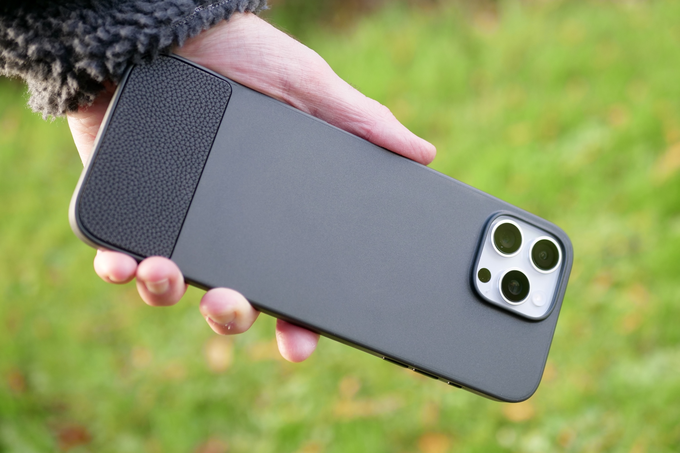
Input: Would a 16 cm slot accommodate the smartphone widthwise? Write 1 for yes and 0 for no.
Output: 1
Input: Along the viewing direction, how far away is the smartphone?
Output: about 33.8 cm
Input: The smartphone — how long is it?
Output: about 19.5 cm
